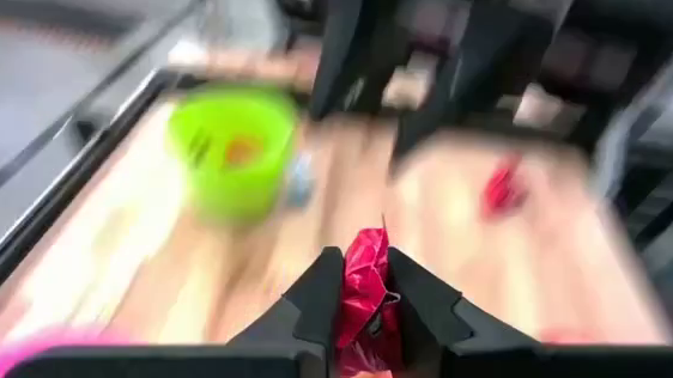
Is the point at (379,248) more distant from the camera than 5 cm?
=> yes
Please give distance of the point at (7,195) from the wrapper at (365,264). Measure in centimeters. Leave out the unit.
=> 200.4
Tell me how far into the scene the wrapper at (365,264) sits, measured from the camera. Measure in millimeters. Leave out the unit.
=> 90
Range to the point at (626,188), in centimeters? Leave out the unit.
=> 68.9
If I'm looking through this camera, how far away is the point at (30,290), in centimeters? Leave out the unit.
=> 39.4
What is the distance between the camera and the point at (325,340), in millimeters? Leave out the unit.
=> 60
